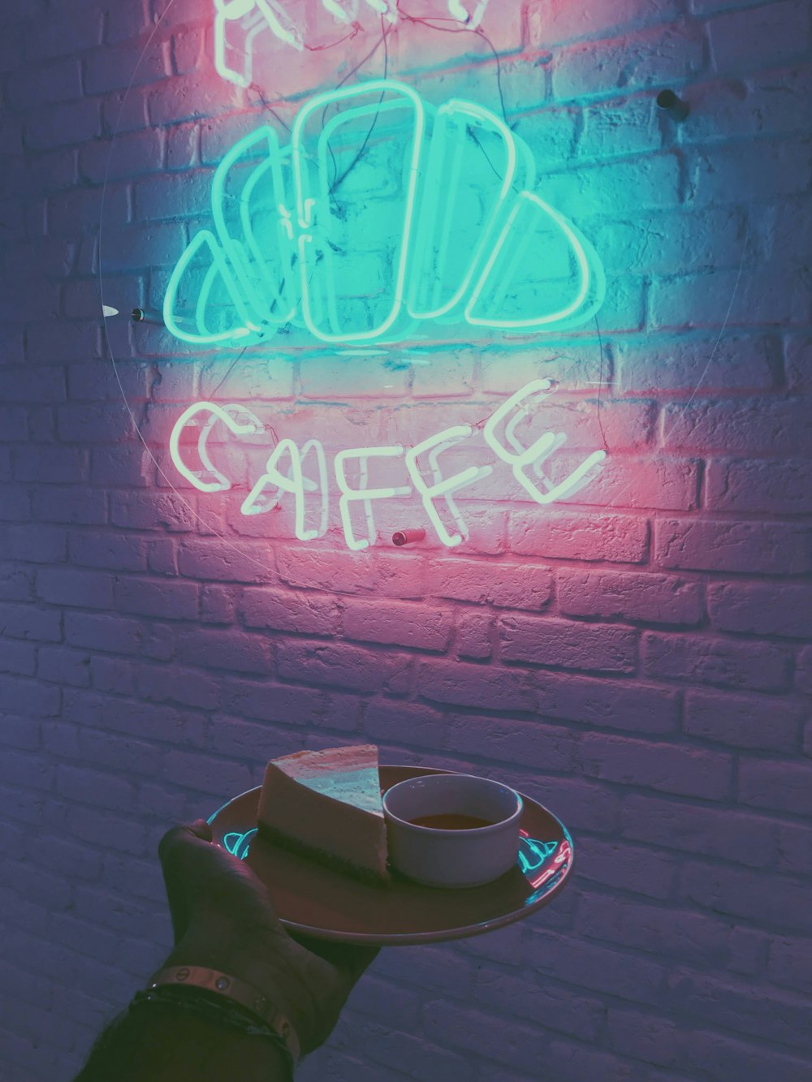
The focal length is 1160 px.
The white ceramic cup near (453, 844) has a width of 6.9 cm.
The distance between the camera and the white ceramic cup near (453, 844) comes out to 59.0 cm.
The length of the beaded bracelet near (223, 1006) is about 7.9 cm.
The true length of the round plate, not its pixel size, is 18.2 cm.
